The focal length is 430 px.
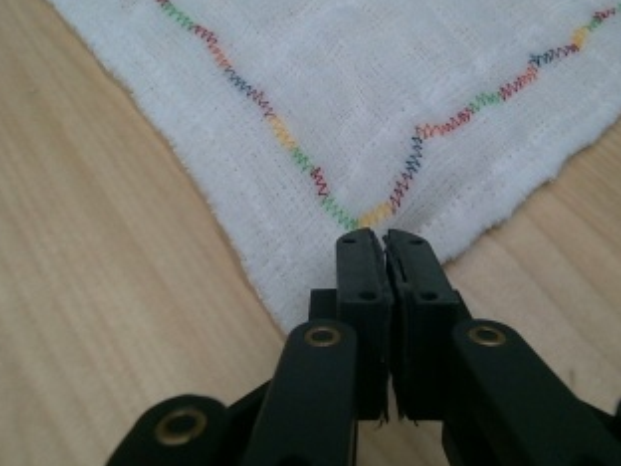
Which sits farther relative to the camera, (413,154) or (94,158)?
(94,158)

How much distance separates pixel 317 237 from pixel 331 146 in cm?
4.1

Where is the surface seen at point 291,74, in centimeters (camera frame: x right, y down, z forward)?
(-0.6, -5.0, 13.8)

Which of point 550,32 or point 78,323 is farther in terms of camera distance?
point 550,32

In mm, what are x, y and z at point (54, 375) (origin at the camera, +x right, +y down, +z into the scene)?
(-60, 34, 107)

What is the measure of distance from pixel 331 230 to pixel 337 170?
26 millimetres

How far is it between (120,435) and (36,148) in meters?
0.085

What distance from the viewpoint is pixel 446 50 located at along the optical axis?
14.2 cm

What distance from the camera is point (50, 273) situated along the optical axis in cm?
11.6

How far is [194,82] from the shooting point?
13.8 centimetres

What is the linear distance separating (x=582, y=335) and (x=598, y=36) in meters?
0.111

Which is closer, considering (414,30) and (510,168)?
(510,168)

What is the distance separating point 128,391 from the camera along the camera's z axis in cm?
10.5

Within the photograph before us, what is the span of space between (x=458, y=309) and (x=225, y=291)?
6.2 centimetres

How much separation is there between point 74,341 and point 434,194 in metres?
0.095

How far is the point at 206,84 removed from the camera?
5.43 inches

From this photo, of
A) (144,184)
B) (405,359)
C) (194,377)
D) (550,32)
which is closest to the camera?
(405,359)

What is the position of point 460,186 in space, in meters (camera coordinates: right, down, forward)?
(0.038, -0.012, 0.107)

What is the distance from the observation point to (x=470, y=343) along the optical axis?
65 millimetres

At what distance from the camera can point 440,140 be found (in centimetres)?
11.2

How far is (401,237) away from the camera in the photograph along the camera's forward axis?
3.65 inches

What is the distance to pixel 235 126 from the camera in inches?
5.19

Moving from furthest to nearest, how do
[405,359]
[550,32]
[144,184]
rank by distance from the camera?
1. [550,32]
2. [144,184]
3. [405,359]
